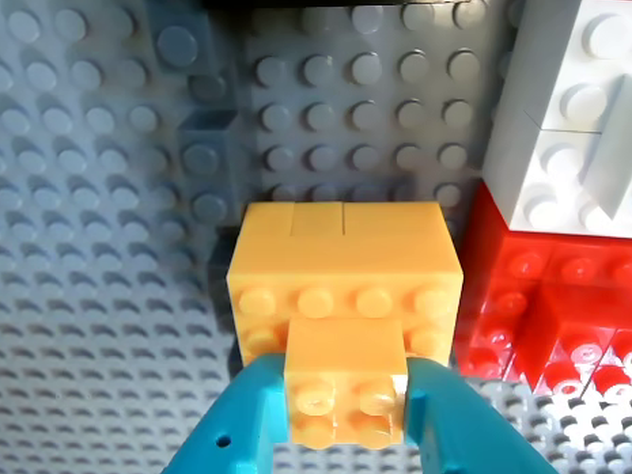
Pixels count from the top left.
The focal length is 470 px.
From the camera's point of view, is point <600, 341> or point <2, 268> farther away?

point <2, 268>

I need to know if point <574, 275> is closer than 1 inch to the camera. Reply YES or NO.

NO

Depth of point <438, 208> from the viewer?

3.4 inches

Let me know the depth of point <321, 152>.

3.4 inches

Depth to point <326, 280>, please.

2.8 inches

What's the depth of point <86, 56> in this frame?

3.2 inches

